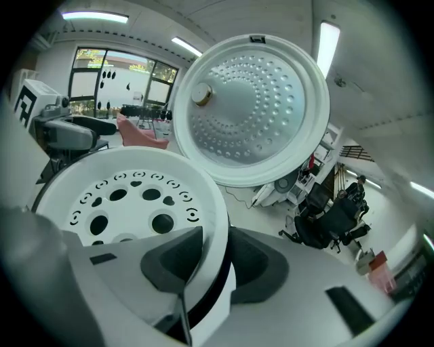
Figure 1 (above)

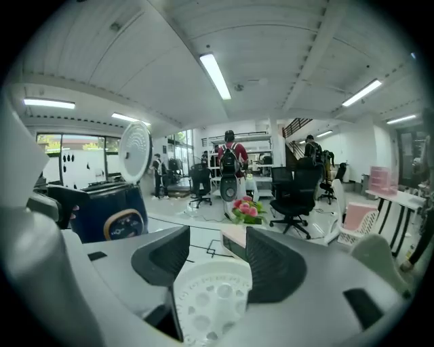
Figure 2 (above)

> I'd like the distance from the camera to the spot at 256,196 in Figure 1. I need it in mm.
1820mm
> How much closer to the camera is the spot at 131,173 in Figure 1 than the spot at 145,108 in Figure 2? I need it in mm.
2015mm
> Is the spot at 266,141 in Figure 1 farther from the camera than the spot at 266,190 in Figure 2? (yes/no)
no
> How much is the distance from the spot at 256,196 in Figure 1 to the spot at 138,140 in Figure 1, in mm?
2048mm
